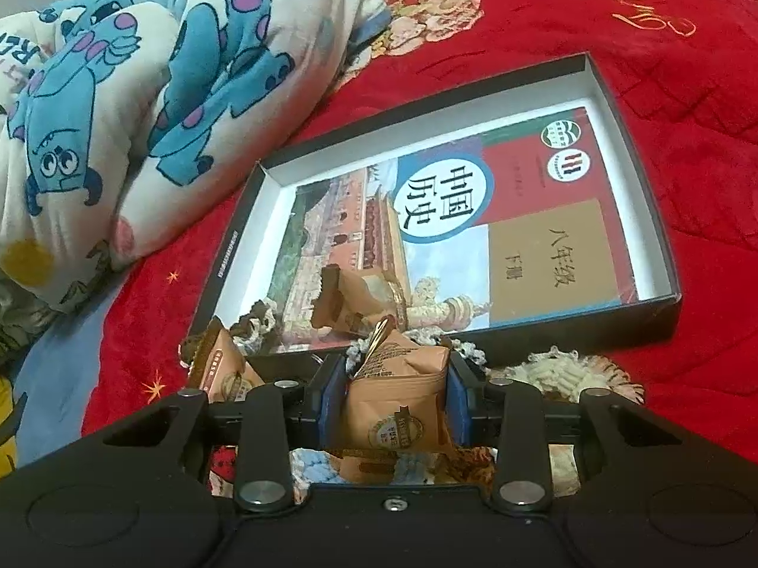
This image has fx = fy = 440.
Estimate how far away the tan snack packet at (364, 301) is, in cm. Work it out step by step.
Actual size ≈ 5.4 cm
Edges: (318, 296), (406, 306)
Apparent size = √((406 − 318)² + (306 − 296)²) = 89 px
Depth = focal length × actual size ÷ apparent size = 440 × 5.4 ÷ 89 = 26.7 cm
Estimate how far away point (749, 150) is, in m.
0.210
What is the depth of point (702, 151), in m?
0.230
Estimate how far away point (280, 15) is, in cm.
42.2
